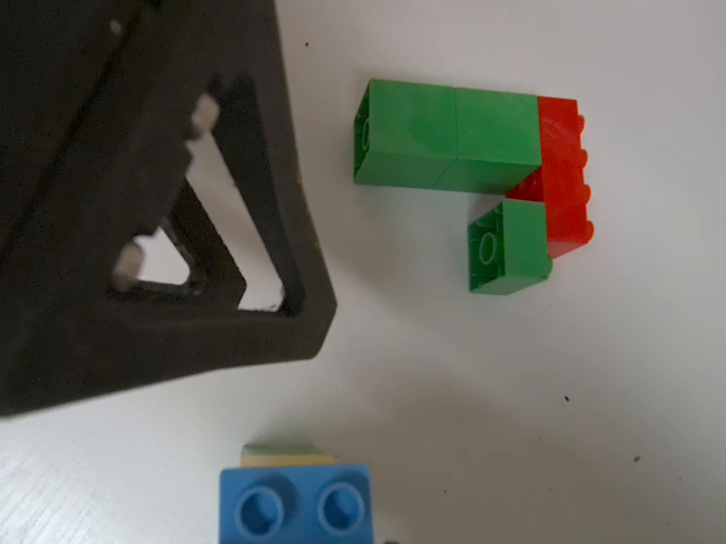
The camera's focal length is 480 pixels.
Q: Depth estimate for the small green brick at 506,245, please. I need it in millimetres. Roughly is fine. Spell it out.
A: two hundred fourteen millimetres
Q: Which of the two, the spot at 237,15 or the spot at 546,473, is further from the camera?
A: the spot at 546,473
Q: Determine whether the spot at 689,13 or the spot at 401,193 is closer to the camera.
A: the spot at 401,193
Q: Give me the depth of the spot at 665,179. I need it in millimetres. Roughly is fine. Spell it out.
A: two hundred ninety-two millimetres
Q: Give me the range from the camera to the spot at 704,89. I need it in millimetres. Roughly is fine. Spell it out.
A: three hundred seventeen millimetres
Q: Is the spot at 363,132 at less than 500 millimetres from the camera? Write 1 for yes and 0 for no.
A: 1
